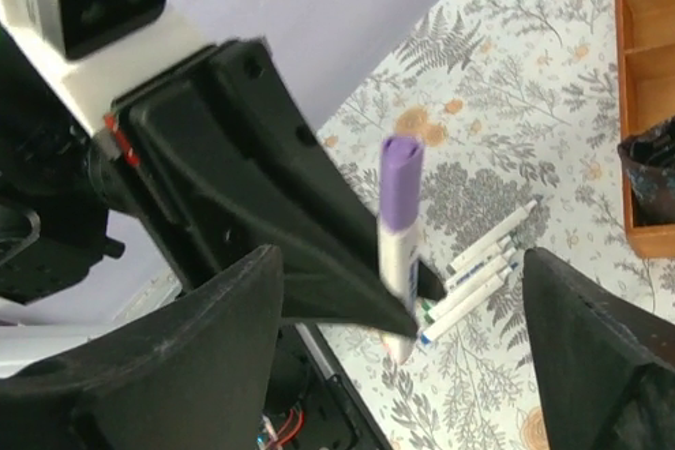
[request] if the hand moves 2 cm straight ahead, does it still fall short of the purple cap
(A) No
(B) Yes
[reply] B
